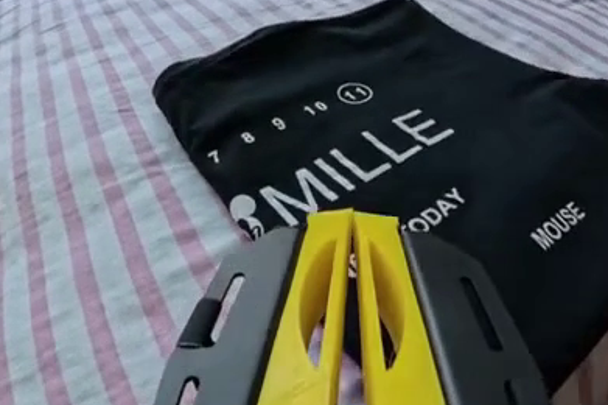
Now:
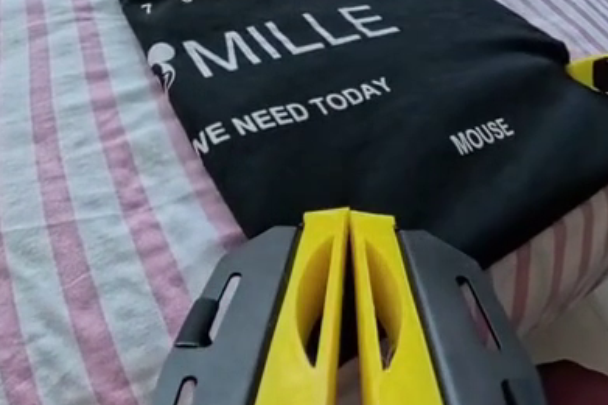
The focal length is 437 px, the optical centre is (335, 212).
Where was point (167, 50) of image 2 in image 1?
[248, 202]
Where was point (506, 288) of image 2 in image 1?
[604, 364]
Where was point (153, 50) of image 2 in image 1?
[234, 204]
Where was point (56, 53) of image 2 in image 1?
[139, 216]
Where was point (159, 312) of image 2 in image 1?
out of view
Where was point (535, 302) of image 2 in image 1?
out of view
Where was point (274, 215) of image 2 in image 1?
hidden
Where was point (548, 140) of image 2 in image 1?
out of view
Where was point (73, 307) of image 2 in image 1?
out of view
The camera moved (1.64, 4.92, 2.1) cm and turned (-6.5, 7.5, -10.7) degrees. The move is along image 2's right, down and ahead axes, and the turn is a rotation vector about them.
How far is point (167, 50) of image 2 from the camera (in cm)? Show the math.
Same point in image 1: (248, 202)
Lens distortion: too large to triangulate
Depth ≈ 25.4 cm
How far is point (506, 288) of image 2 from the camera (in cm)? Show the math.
Same point in image 1: (604, 364)
Lens distortion: too large to triangulate
Depth ≈ 24.6 cm
